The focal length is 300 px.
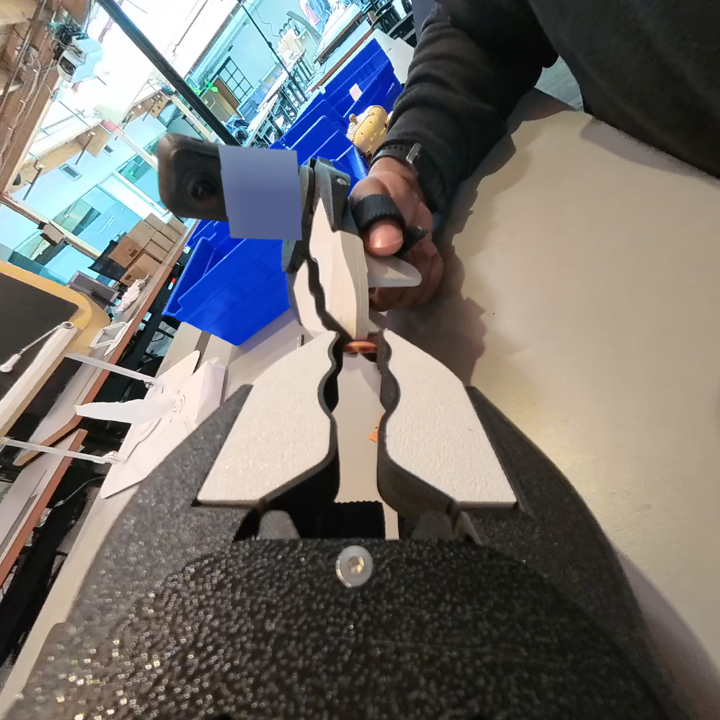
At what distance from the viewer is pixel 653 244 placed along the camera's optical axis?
17.1 centimetres

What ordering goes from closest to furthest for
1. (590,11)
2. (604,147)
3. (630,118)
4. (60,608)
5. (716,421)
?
(716,421) < (590,11) < (630,118) < (604,147) < (60,608)

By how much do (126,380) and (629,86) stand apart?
2062mm

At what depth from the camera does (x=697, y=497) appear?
115 millimetres

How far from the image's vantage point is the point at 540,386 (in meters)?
0.169

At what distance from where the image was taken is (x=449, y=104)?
0.262 meters

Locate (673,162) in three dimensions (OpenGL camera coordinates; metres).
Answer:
(0.197, 0.124, -0.190)

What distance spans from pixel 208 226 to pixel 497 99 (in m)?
0.626

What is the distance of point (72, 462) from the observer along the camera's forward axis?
4.416ft

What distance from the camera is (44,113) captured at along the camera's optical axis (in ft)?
14.551

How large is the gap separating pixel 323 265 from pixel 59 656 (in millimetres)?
151

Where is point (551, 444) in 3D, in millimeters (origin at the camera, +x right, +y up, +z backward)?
(96, -42, -152)

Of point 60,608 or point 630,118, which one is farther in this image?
point 60,608

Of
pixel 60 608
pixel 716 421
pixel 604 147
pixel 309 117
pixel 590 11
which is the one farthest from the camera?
pixel 309 117

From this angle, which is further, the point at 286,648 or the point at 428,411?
the point at 428,411

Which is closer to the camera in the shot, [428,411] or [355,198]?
[428,411]

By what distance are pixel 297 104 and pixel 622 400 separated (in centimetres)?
581.3

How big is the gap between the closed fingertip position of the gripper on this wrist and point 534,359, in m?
0.110

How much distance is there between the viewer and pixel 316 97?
84.9cm

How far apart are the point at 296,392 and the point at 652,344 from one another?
17.3cm

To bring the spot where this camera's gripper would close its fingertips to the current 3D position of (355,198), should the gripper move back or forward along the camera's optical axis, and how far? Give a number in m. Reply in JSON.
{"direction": "forward", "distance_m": 0.039}

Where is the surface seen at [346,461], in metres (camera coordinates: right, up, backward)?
(-0.010, -0.075, -0.222)

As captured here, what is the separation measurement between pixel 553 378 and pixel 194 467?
175 mm

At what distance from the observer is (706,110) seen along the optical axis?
0.509 feet

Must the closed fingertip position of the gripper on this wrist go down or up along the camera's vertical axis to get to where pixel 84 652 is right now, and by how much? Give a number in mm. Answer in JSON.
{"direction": "down", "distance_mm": 52}

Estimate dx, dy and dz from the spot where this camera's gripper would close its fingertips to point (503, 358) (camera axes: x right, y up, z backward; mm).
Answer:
(91, -10, -48)

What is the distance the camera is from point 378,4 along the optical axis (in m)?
3.295
